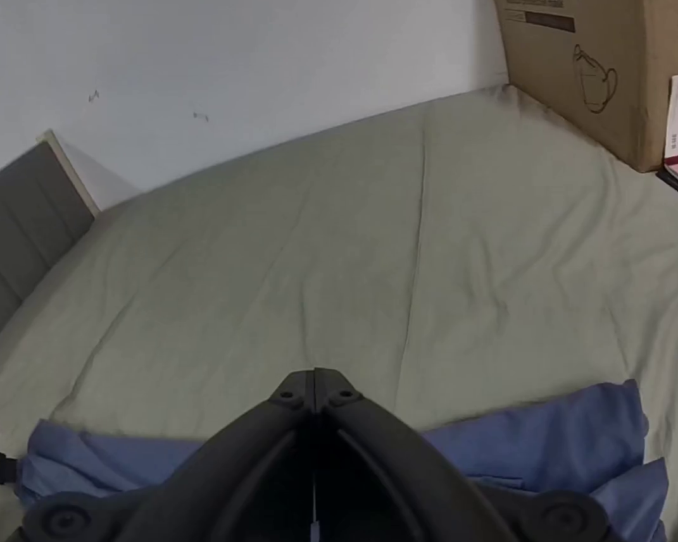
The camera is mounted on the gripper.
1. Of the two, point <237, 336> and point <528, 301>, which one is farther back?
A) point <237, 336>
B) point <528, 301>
A
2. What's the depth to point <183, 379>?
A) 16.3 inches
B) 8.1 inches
A
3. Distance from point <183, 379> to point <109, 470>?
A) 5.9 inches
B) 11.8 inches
A
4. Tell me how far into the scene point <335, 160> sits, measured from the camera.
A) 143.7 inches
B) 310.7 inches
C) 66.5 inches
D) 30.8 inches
D
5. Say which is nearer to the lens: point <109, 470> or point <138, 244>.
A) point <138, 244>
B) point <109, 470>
B
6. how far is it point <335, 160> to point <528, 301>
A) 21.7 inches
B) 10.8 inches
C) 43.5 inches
A
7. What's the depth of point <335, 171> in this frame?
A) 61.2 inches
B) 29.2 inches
B
